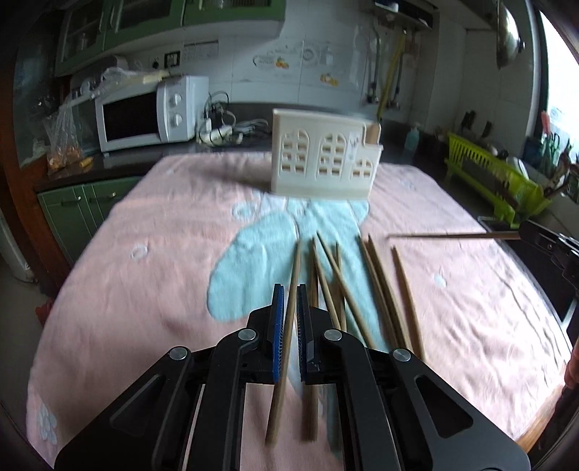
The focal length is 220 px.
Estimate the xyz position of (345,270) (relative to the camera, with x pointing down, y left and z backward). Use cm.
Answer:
(4.2, -6.3, -25.7)

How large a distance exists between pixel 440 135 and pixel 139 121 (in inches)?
54.60

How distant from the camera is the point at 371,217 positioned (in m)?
0.358

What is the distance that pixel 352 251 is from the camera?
0.934 feet

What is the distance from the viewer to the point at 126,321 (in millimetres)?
163

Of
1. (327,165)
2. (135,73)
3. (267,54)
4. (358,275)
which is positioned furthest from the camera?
(267,54)

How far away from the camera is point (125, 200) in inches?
12.92

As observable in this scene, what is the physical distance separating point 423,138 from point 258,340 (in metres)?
1.236

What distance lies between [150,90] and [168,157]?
33.0cm

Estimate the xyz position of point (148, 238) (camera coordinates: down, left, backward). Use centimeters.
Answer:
(0.6, 19.7, -26.1)

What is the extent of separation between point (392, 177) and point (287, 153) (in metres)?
0.333

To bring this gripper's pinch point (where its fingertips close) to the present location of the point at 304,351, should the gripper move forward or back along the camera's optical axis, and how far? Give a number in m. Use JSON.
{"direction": "back", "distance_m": 0.064}

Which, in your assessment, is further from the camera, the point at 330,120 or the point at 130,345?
the point at 330,120

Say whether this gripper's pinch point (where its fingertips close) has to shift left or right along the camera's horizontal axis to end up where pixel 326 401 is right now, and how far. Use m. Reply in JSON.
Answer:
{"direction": "right", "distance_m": 0.027}

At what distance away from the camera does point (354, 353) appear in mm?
61

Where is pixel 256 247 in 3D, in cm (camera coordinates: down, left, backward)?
(1.6, 4.3, -27.4)

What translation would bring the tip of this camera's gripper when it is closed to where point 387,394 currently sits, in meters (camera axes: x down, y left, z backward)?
(0.014, -0.029, 0.080)

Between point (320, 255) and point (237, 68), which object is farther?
point (237, 68)

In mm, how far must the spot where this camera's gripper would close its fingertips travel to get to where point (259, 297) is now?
96

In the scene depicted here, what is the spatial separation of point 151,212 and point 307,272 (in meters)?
0.264

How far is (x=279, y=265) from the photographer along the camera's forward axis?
0.255 meters

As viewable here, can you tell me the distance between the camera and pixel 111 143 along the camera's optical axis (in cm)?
61.9

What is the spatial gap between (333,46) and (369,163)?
0.902 metres

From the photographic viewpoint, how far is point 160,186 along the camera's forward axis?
38.1cm

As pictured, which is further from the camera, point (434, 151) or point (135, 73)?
point (434, 151)

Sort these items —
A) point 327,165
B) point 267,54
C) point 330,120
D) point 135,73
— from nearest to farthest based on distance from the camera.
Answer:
point 330,120 < point 327,165 < point 135,73 < point 267,54

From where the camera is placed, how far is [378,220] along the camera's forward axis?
35.3 centimetres
